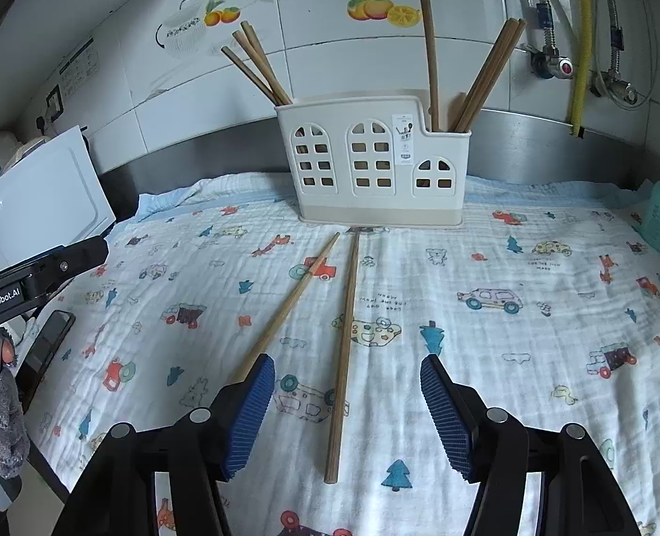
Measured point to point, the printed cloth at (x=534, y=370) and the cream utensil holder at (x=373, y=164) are twenty-three centimetres apart.
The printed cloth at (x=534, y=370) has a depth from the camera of fifteen centimetres.
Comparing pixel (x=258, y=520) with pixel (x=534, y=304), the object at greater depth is pixel (x=534, y=304).
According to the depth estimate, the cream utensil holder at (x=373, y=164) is twenty-seven centimetres from the camera.
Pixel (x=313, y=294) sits twenty-five centimetres from the camera.
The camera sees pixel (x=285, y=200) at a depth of forty centimetres.
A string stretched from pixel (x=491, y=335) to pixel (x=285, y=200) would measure thirty-two centimetres.
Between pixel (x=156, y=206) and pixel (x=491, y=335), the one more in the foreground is pixel (x=491, y=335).
